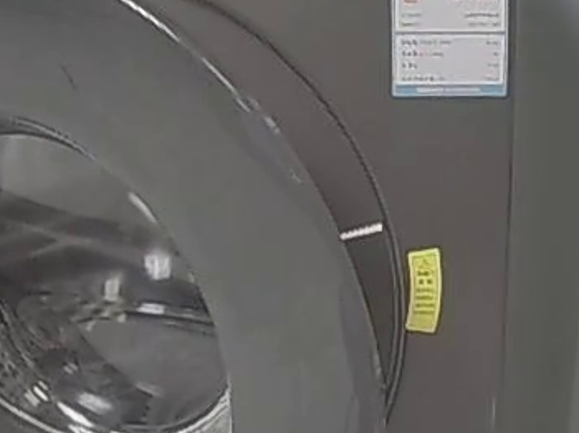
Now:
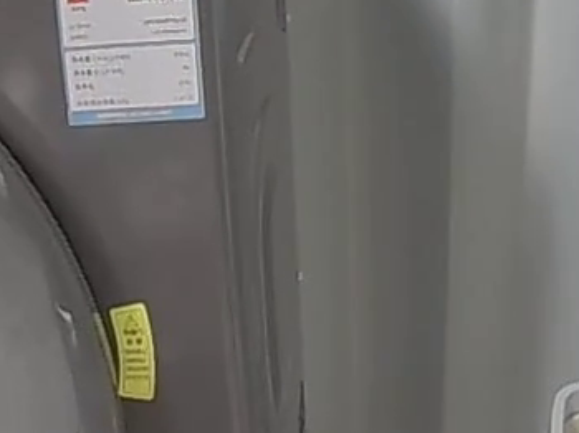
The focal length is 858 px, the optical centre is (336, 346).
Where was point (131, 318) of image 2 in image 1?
[425, 260]
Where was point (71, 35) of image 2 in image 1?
[402, 22]
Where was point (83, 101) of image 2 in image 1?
[406, 77]
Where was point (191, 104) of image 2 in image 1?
[496, 85]
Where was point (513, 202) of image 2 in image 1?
out of view
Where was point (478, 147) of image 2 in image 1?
out of view
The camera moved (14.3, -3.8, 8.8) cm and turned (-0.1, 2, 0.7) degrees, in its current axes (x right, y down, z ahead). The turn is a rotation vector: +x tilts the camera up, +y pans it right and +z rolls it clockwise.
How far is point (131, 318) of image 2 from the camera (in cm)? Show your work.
Same point in image 1: (425, 260)
Lens distortion: small
With the camera's turn undone = (425, 260) rotated by (0.1, -2, -0.7) degrees = (394, 258)
Parallax in x = 394 - 131 = 263 px
Pixels from centre = 394 - 336 = 58 px
Depth = (focal length * move right - pixels from centre * move ahead) / parallax = (858 * 14.3 - 58 * 8.8) / 263 = (12269.4 - 510.4) / 263 = 11759 / 263 = 44.7 cm
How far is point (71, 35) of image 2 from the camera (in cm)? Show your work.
Same point in image 1: (402, 22)
Lens distortion: too large to triangulate
Estimated depth ~ 38.5 cm
